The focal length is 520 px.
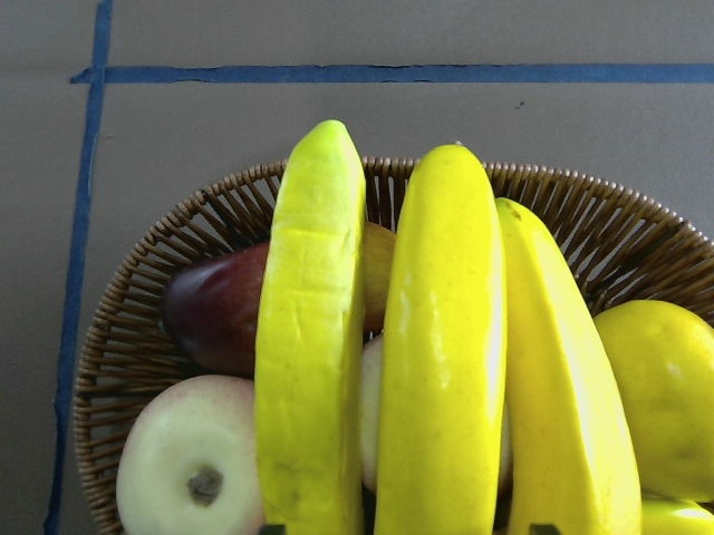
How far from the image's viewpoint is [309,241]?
0.187 meters

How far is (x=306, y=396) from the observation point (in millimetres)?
170

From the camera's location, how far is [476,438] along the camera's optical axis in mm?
149

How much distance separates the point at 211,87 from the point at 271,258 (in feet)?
0.508

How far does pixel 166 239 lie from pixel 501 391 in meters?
0.168

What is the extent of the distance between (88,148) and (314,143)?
0.564 ft

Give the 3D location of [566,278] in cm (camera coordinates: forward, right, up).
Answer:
(18.4, 7.4, -0.4)

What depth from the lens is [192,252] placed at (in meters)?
0.255

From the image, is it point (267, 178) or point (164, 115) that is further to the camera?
point (164, 115)

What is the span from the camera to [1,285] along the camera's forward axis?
0.983 feet

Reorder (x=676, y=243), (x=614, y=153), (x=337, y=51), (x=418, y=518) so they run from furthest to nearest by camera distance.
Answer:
(x=337, y=51)
(x=614, y=153)
(x=676, y=243)
(x=418, y=518)

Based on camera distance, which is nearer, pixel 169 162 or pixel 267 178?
pixel 267 178

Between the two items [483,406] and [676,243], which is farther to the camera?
[676,243]

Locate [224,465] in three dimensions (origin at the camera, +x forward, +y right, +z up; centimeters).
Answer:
(19.7, -5.1, -7.6)

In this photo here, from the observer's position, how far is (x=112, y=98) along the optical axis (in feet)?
0.990

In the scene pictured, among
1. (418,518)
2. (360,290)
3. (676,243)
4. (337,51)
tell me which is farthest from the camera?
(337,51)

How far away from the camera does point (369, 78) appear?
28.4cm

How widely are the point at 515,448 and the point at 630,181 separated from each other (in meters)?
0.163

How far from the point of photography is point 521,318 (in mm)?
178

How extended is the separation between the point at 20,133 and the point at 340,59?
0.643 feet

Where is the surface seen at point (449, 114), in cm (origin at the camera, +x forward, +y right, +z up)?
(27.8, 4.9, 8.2)

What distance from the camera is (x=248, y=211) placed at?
252 mm
